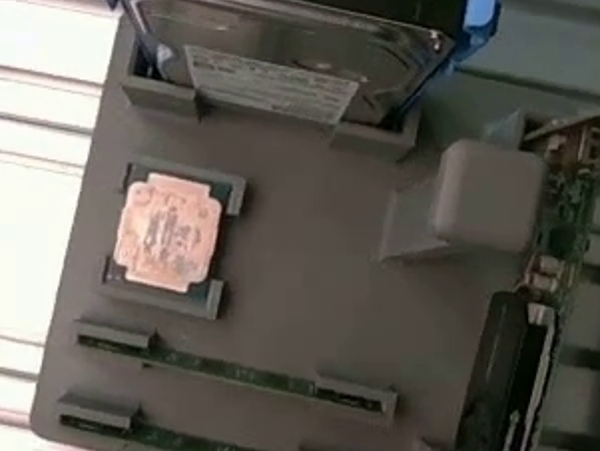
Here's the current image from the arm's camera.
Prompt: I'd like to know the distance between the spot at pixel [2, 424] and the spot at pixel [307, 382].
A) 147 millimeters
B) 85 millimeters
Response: A

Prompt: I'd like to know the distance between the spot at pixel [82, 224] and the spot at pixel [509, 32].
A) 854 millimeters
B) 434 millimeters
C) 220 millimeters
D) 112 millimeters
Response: C

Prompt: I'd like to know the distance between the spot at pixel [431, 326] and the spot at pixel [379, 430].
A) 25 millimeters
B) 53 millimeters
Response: B

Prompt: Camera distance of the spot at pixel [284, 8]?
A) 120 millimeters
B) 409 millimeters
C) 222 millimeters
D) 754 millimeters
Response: C

